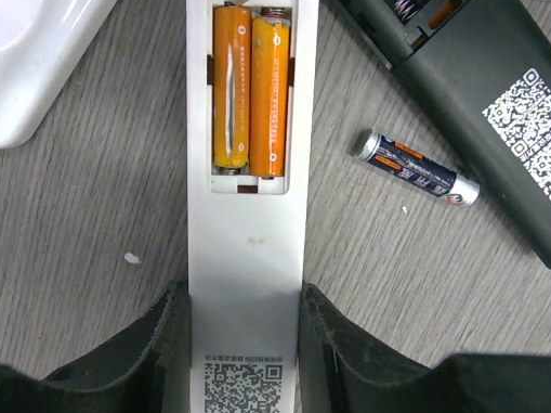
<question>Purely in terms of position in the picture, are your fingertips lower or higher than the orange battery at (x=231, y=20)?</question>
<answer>The fingertips are lower in the picture.</answer>
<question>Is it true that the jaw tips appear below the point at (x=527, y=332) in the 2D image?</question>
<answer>No.</answer>
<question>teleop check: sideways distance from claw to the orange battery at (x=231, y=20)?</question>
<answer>Around 0.003 meters left.</answer>
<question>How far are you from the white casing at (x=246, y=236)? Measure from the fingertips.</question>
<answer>Around 0.030 meters, I'd say.</answer>
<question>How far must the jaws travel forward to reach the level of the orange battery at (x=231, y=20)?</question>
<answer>About 0.034 meters along the axis.</answer>
